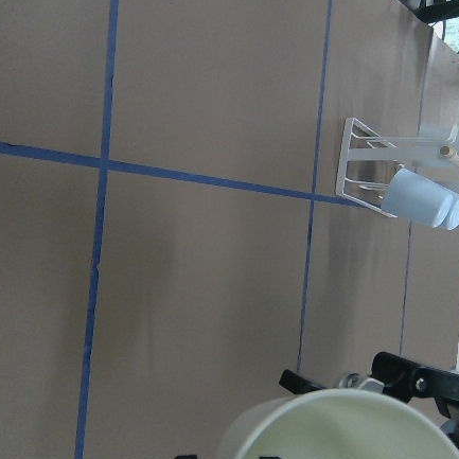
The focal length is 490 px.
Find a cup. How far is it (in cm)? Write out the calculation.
Pixel: (412, 196)
Edges: (388, 187), (447, 213)
Apparent size = sqrt((447 - 388)**2 + (213 - 187)**2) = 64 px
True size ~ 9.7 cm
Distance = focal length * true size / apparent size = 490 * 9.7 / 64 = 74.3 cm
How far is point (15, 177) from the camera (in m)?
0.428
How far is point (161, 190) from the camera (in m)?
0.549
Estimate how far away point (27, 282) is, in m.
0.442
